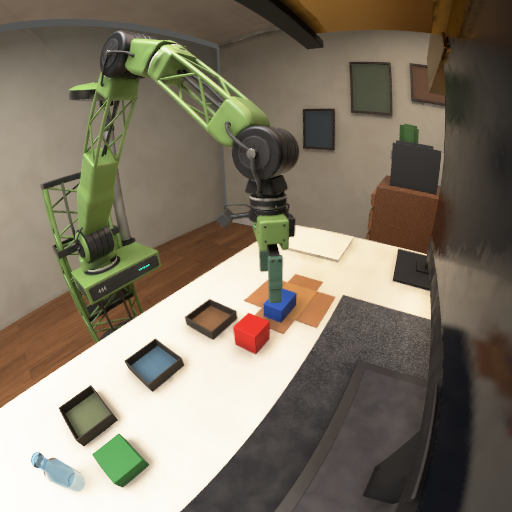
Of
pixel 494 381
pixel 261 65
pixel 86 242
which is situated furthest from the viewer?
pixel 261 65

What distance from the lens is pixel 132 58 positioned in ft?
1.144

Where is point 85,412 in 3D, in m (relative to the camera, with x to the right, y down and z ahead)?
(-0.319, 0.293, 0.307)

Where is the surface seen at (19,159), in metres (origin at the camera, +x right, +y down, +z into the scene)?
(-2.105, -0.859, 1.295)

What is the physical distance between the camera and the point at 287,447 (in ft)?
0.943

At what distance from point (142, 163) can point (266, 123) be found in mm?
2638

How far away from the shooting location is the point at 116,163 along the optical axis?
611 millimetres

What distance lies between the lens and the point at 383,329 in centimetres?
50.3

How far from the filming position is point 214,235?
3.210 meters

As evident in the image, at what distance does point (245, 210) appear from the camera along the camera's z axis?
350.7 centimetres

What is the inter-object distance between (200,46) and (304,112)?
190.5cm

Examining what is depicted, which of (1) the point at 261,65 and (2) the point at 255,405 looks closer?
(2) the point at 255,405

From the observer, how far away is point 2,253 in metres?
1.338

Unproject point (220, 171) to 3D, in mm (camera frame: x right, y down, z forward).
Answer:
(-555, -1320, 3608)

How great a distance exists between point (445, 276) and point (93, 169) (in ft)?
2.729

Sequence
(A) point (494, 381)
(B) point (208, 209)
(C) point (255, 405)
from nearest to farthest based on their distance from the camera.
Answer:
(A) point (494, 381), (C) point (255, 405), (B) point (208, 209)

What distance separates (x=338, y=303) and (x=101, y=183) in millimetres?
772

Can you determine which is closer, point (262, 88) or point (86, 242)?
point (86, 242)

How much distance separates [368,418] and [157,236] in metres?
3.049

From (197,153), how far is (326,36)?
2296 millimetres

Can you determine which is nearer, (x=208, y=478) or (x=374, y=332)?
(x=208, y=478)

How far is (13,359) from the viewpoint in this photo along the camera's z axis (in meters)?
1.112

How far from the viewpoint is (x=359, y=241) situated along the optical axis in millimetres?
969
